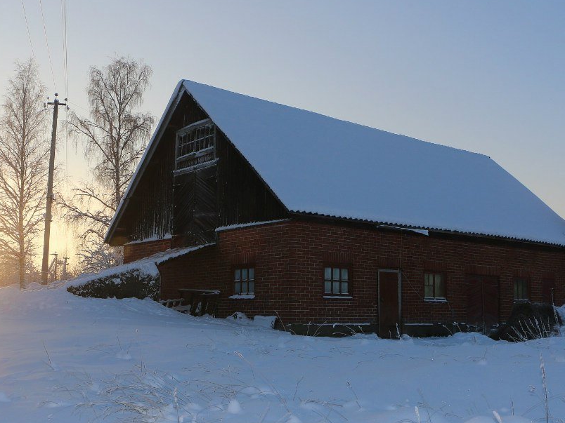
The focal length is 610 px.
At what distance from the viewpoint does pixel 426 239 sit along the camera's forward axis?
57.3 feet

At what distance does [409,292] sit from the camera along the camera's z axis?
16928 millimetres

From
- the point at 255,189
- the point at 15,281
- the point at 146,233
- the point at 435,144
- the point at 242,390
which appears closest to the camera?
the point at 242,390

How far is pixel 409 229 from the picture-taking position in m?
16.5

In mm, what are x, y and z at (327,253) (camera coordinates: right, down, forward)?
(1113, 1063, 15203)

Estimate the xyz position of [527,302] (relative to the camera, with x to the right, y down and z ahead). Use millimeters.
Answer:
(5670, 2124, 14084)

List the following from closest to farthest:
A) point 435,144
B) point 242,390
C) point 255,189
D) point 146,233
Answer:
point 242,390, point 255,189, point 146,233, point 435,144

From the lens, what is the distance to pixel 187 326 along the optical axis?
12.8m

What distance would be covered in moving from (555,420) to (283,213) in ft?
34.0

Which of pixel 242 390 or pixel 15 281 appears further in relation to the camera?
pixel 15 281

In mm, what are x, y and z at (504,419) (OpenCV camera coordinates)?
(1209, 1132, 3269)

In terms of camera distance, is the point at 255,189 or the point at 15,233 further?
the point at 15,233

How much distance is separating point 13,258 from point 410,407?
29683mm

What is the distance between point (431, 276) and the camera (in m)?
17.7

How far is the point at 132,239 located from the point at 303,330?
8.94 m

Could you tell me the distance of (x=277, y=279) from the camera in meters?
14.8

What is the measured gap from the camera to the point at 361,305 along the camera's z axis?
15.7 m

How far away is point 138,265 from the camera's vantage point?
1705cm

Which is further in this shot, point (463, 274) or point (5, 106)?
point (5, 106)

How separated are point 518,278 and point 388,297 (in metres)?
6.12

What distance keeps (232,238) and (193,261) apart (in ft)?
7.24

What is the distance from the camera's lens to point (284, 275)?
14650mm

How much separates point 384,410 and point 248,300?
11.0 m
